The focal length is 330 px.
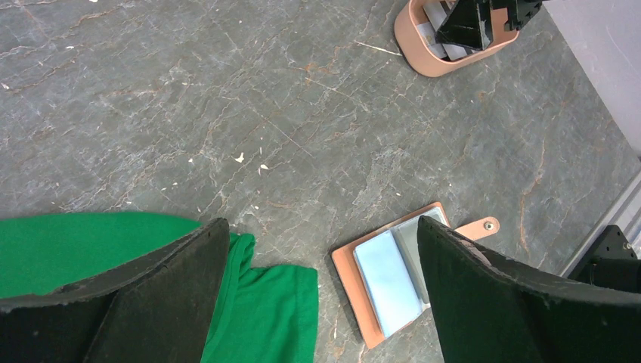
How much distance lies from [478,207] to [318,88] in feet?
0.838

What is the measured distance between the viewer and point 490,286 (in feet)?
0.269

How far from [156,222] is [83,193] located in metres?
0.065

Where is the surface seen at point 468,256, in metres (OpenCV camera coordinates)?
(0.042, 0.022, 0.095)

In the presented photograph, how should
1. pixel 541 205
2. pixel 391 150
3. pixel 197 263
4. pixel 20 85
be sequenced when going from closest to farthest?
pixel 197 263, pixel 20 85, pixel 391 150, pixel 541 205

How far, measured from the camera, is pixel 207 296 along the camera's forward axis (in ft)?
0.393

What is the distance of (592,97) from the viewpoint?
1.853ft

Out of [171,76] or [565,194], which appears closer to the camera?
[171,76]

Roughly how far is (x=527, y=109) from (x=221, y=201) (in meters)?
0.468

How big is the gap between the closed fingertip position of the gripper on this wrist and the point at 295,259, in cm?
19.0

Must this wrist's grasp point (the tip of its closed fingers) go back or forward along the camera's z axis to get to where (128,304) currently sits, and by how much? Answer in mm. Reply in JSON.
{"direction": "back", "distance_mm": 77}

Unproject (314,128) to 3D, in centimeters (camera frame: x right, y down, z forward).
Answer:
(-1.3, -5.9, 36.3)

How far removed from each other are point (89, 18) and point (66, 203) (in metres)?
0.175

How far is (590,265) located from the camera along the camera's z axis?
46.2cm

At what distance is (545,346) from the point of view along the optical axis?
2.45 inches

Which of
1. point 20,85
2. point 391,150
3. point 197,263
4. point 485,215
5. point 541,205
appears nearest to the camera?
point 197,263

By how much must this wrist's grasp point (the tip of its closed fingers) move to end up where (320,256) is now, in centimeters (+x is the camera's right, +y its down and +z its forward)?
(-0.3, 5.8, 18.8)

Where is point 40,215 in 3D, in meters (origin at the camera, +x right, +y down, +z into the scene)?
(-0.230, 0.027, 0.261)

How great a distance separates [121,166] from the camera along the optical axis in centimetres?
28.9

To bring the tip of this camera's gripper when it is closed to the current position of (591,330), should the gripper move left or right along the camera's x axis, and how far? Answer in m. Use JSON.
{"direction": "right", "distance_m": 0.044}

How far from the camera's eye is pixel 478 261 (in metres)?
0.091

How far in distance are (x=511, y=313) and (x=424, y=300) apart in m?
0.309

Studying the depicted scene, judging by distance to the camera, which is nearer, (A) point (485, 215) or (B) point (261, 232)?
(B) point (261, 232)

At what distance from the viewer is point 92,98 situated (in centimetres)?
29.2

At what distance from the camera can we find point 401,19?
0.406 meters

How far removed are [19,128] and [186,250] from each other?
27.5 centimetres
